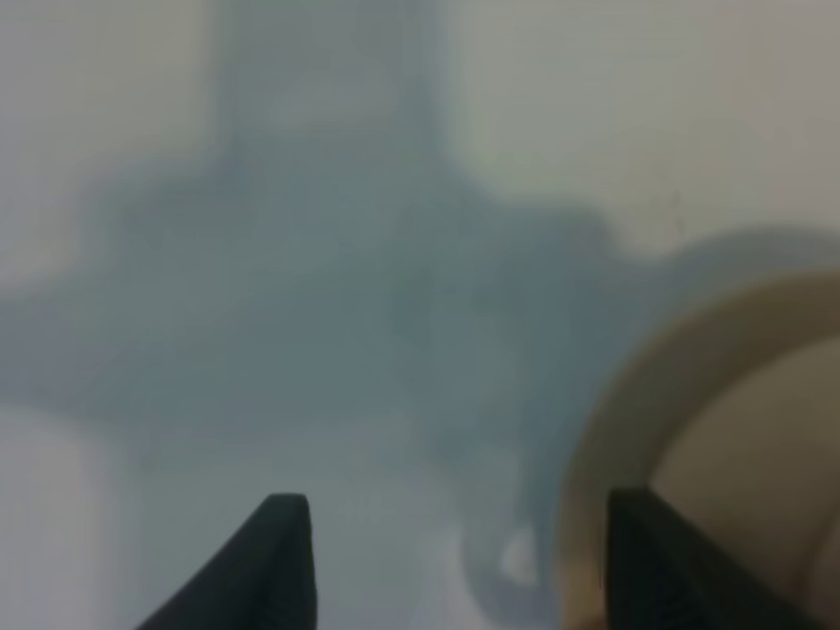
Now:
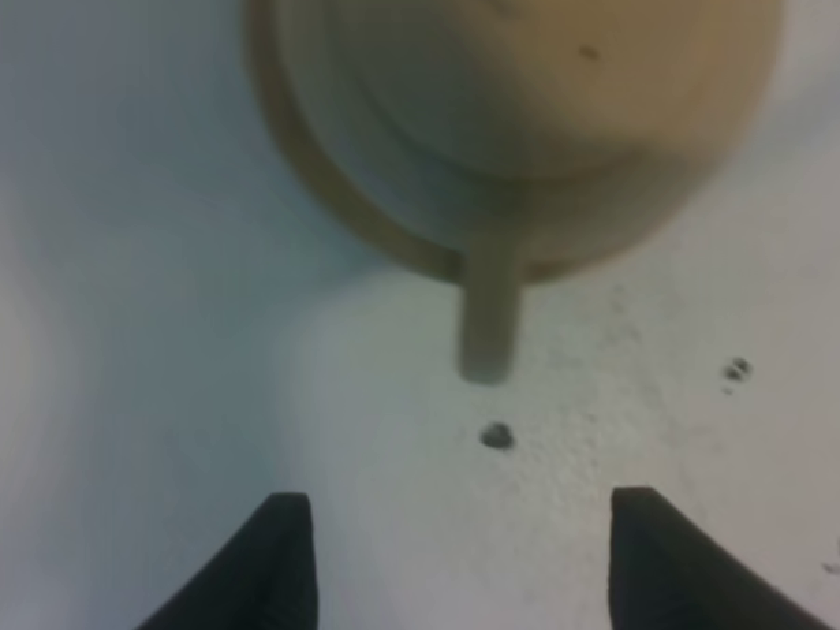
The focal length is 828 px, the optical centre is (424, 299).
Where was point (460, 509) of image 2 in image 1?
out of view
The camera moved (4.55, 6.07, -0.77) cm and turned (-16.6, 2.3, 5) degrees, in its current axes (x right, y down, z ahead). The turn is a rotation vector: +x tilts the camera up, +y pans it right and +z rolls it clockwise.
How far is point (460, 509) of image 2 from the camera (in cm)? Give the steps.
Same point in image 1: out of view, so can't triangulate
Estimated depth ≈ 18.0 cm
